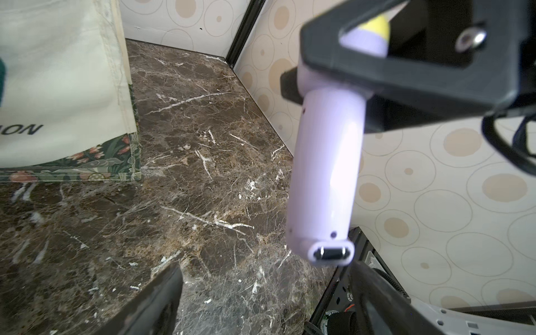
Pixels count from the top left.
(1) Tell me whether the hand should shift up or down, as the wrist camera sees it, to point at the lilac flashlight seen at (327,163). Reply in plain English.
Solution: Up.
(2) Sideways adjustment for the lilac flashlight seen at (327,163)? Reply in plain English.
Solution: About 2.9 cm to the right.
(3) Given the gripper's current pointing direction, how far ahead of the fingertips is the lilac flashlight seen at (327,163)? Reply in plain English.
Solution: It's 1.7 cm.
